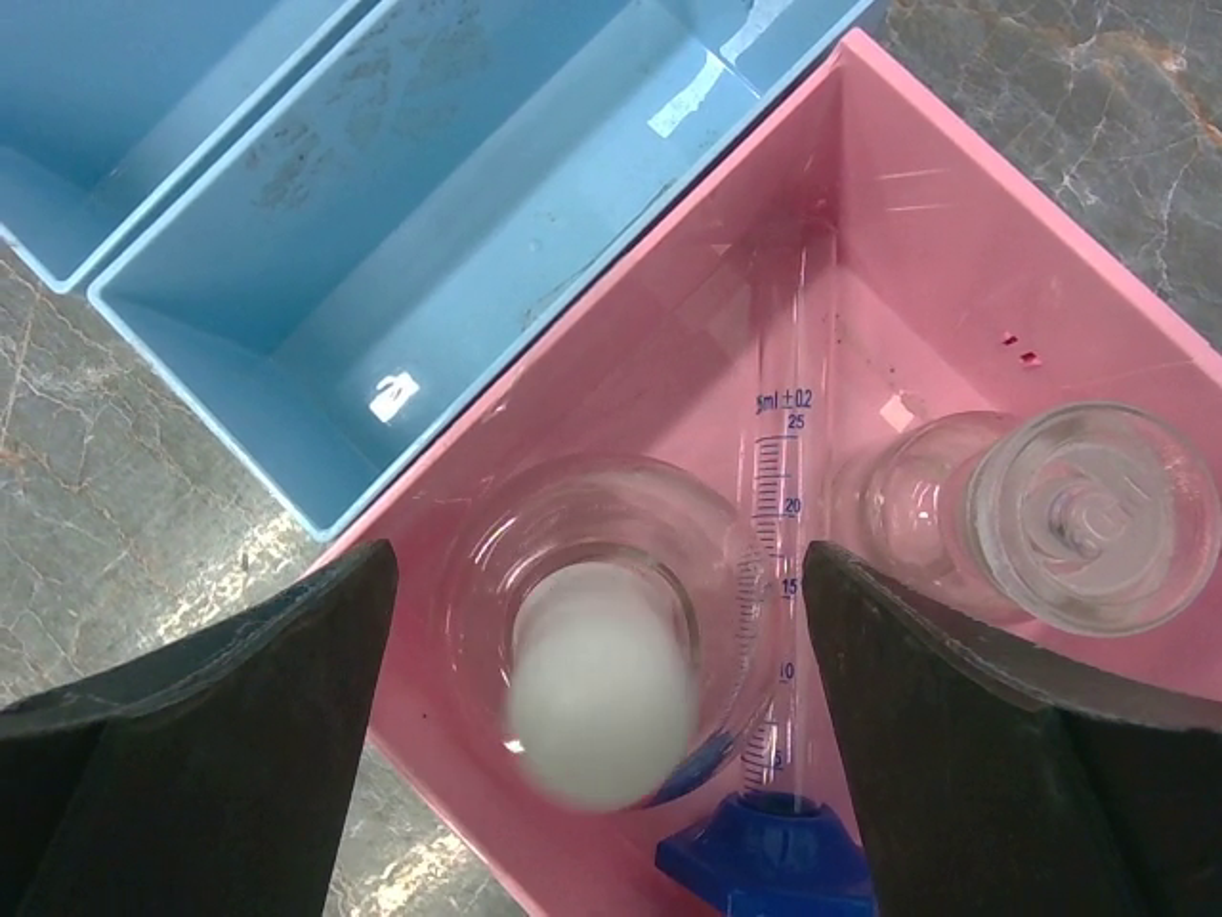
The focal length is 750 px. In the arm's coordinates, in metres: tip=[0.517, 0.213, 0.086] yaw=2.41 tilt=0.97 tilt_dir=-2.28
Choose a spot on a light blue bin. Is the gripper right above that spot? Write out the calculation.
Light blue bin: at (384, 243)
Going straight down, the gripper lands at: (598, 564)
Offset right in the picture ~ -0.065 m
Offset up in the picture ~ 0.092 m
Picture right, in the arm's axes = (cos(yaw), sin(yaw)) = (cos(2.41), sin(2.41)) = (-0.744, 0.668)
Picture up, in the arm's axes = (-sin(yaw), cos(yaw)) = (-0.668, -0.744)
Move = offset right * picture right + offset up * picture up = -0.065 * (-0.744, 0.668) + 0.092 * (-0.668, -0.744) = (-0.013, -0.112) m
Target = tip + move = (0.517, 0.213) + (-0.013, -0.112) = (0.504, 0.101) m
Length of the move = sqrt((-0.013)**2 + (-0.112)**2) = 0.113 m
Lined up (within 0.02 m)? 0.113 >= 0.02, so no
